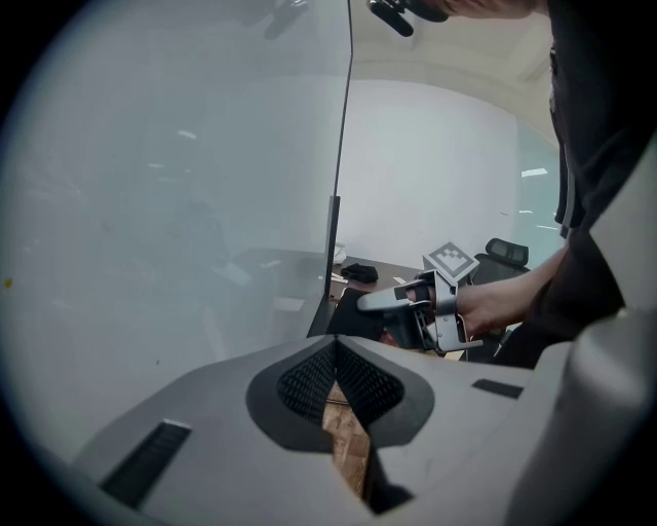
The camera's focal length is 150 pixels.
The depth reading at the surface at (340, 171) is 127.2 centimeters.
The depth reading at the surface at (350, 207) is 132.4 centimeters.
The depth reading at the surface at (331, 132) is 28.5 centimeters.
